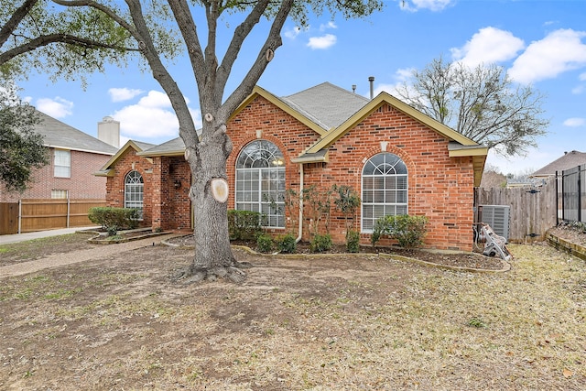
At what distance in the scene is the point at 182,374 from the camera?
2926 millimetres

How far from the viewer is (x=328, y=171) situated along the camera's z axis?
9562 millimetres

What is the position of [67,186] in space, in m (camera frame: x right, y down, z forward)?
(-13.65, -0.55, 19.44)

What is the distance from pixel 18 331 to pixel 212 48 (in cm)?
568

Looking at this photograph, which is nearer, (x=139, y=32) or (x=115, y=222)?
(x=139, y=32)

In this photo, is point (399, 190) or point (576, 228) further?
point (576, 228)

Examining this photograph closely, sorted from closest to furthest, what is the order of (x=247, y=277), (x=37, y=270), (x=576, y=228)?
(x=247, y=277) → (x=37, y=270) → (x=576, y=228)

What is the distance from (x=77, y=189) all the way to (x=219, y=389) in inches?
855

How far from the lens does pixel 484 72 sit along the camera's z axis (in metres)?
23.2

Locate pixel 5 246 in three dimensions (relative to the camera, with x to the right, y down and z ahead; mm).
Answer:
(-9944, 1771, 11102)

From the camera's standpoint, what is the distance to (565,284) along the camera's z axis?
6031mm

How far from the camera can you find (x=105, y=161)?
21.8 m

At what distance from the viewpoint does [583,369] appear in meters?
3.03

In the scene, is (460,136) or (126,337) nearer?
(126,337)

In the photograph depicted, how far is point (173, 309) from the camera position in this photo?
15.2 ft

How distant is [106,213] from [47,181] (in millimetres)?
7777

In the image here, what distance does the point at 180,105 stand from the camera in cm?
683

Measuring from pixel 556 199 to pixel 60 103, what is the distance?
2798cm

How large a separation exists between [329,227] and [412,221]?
2420 millimetres

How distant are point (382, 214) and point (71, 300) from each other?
730 centimetres

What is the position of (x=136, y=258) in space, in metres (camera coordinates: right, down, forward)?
(-4.07, 1.65, 8.39)

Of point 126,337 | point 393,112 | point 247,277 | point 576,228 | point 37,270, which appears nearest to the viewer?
point 126,337

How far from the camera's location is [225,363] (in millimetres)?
3133
